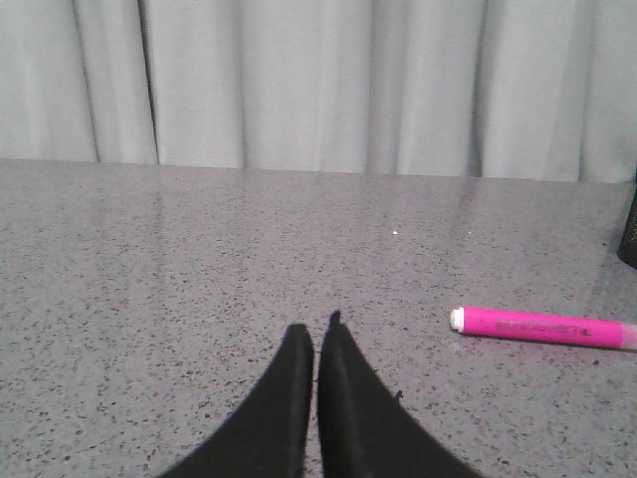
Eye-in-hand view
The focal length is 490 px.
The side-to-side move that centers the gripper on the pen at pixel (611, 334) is 17.4 cm to the right.
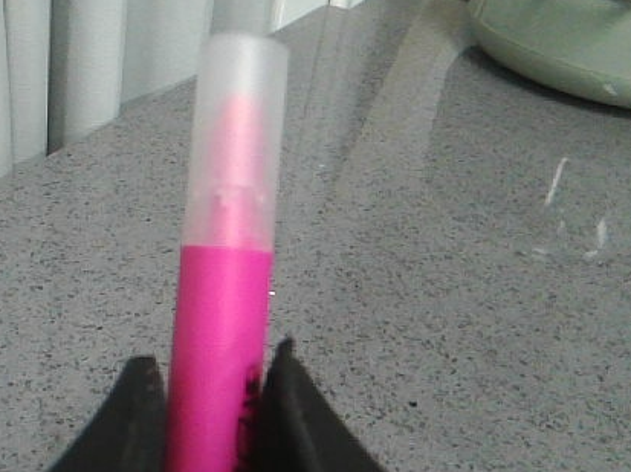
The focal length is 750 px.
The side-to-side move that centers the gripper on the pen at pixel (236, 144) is 0.4 cm to the right.
